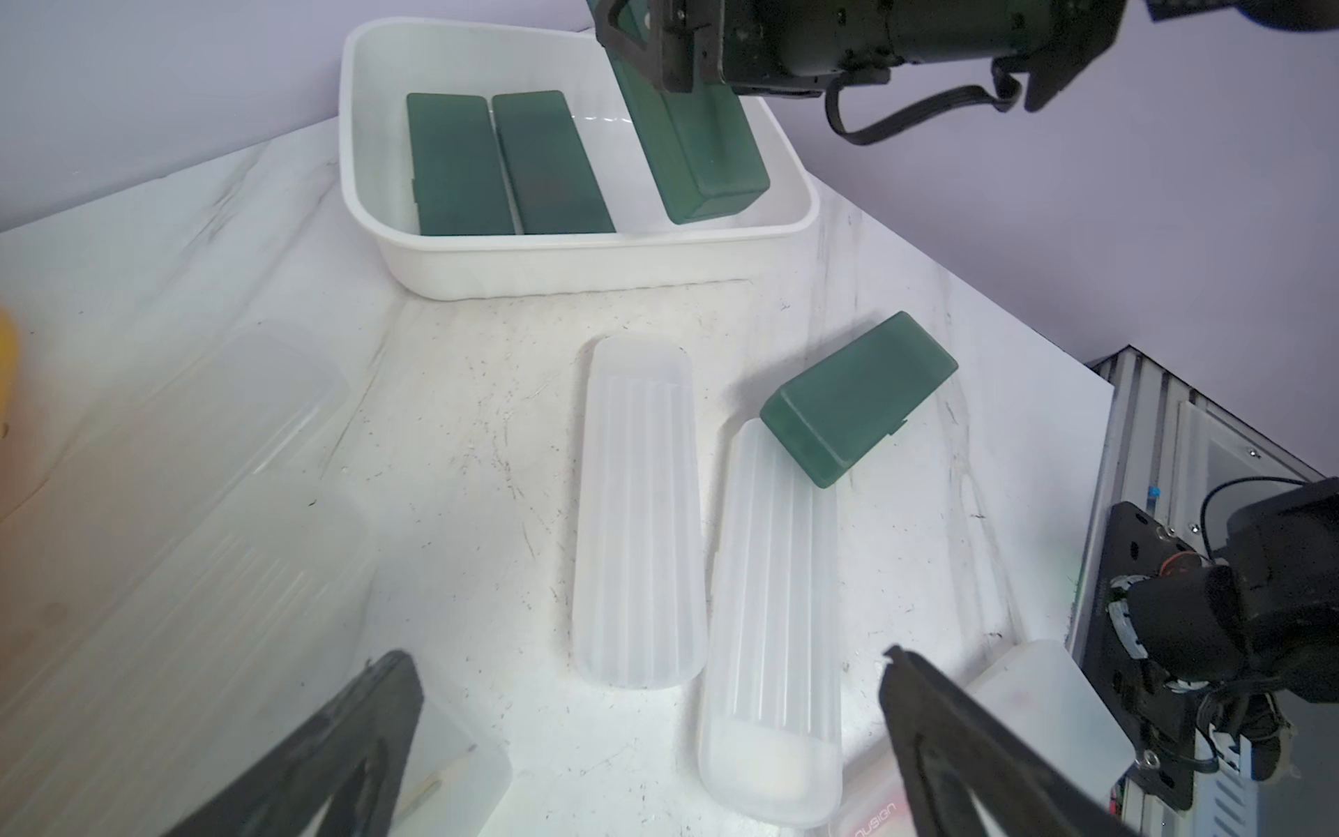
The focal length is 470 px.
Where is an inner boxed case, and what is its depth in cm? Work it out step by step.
Pixel: (551, 166)
Endpoints: (509, 175), (585, 155)
Size in the image = √((585 - 509)² + (175 - 155)²) = 79 px
Real size ≈ 7.0 cm
Distance = focal length · real size / size in the image = 470 · 7.0 / 79 = 41.6 cm
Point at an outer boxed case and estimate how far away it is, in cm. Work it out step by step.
Pixel: (452, 166)
Endpoints: (414, 171), (501, 157)
Size in the image = √((501 - 414)² + (171 - 157)²) = 88 px
Real size ≈ 6.9 cm
Distance = focal length · real size / size in the image = 470 · 6.9 / 88 = 36.9 cm
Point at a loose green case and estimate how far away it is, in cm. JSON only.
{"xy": [858, 395], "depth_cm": 34.2}
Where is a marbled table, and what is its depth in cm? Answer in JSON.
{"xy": [471, 434], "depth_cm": 31.0}
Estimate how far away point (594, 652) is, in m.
0.255
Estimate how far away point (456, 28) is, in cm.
40.2
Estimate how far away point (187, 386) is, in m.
0.283
